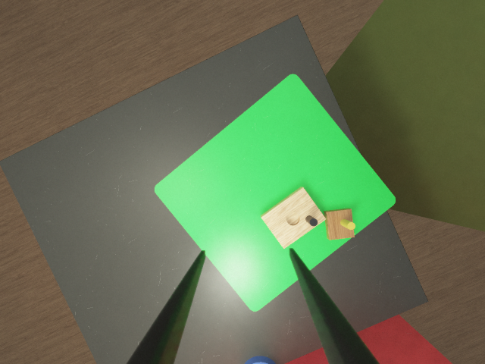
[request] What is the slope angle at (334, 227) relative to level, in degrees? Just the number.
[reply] 0
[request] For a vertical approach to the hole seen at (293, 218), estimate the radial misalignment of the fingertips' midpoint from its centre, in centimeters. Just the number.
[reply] 10.6
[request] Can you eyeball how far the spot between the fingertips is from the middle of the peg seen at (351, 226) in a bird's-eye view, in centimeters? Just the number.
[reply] 21.7
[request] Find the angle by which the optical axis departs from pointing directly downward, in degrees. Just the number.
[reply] 2
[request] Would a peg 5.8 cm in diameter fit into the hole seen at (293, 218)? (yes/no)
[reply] no
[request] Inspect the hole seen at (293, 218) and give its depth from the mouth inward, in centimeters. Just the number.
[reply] 1.0
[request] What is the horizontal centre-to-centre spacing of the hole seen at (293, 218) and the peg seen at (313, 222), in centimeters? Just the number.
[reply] 3.5
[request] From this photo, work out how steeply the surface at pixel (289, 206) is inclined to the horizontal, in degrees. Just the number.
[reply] 0
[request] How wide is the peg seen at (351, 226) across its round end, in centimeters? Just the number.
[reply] 1.6
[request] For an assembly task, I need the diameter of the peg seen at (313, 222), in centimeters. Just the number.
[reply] 1.6
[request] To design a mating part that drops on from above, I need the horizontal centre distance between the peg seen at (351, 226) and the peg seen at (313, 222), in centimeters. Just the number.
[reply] 7.8
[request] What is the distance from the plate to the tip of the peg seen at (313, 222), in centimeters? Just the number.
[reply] 3.2
